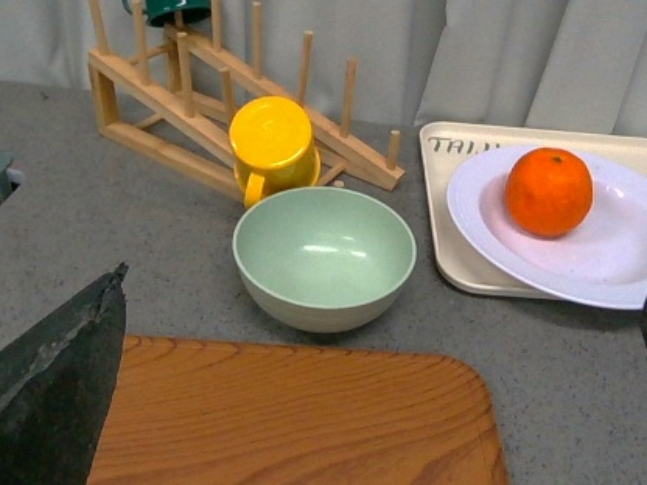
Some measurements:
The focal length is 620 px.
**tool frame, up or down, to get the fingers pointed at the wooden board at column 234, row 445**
down

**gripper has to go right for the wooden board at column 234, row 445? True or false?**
false

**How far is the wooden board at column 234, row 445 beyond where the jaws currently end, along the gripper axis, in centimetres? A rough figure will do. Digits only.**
17

